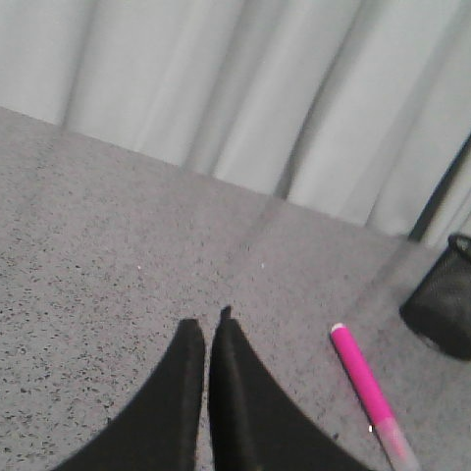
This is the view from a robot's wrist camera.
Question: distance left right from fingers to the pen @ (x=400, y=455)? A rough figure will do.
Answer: Looks like 5 inches right.

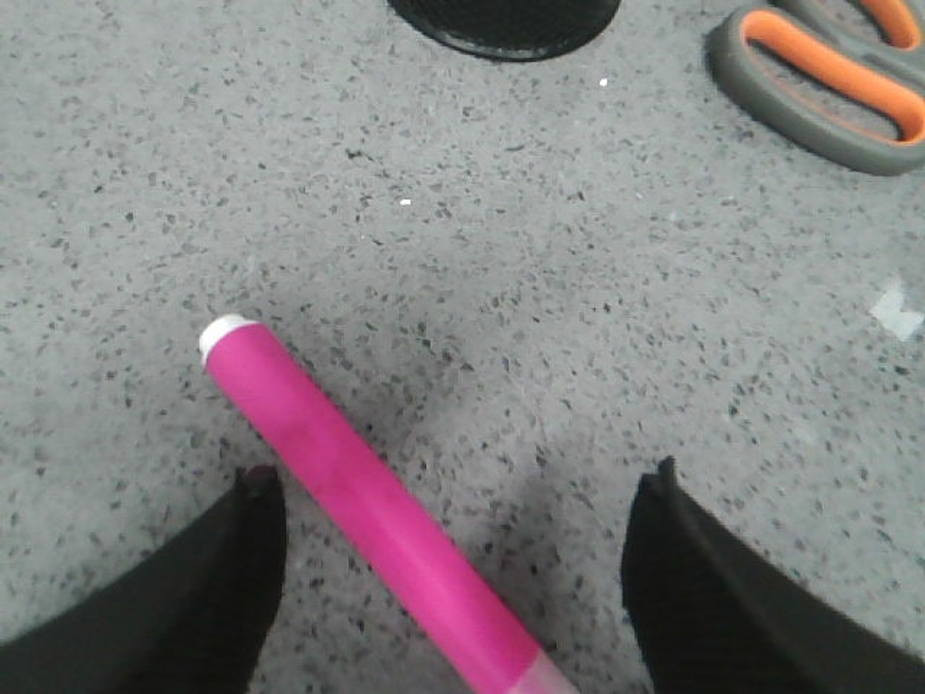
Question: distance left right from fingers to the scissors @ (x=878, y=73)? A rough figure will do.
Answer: Looks like 5 inches right.

